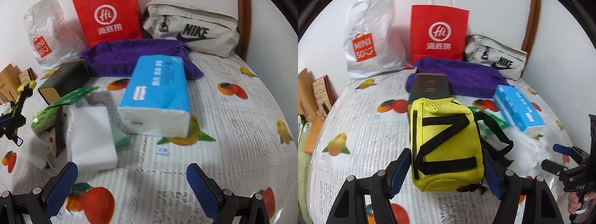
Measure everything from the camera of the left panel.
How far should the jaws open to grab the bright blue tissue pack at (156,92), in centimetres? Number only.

8.6

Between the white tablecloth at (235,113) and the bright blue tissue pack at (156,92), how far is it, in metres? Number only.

0.162

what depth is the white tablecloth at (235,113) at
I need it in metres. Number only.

0.184

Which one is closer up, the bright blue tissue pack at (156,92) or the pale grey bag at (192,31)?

bright blue tissue pack

